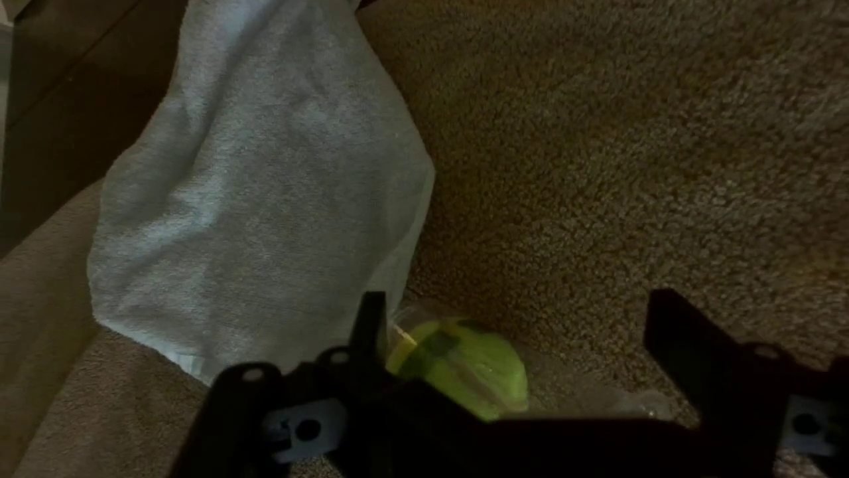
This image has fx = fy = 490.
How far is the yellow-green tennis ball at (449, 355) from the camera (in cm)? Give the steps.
Physical span ≈ 5.8 cm
Opposite edges: (407, 333), (527, 395)
Span in the image = √((527 − 407)² + (395 − 333)²) = 135 px
Depth = focal length × physical span ÷ span in the image = 490 × 5.8 ÷ 135 = 21.1 cm
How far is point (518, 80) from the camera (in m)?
0.26
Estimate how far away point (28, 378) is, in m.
0.53
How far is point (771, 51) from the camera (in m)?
0.20
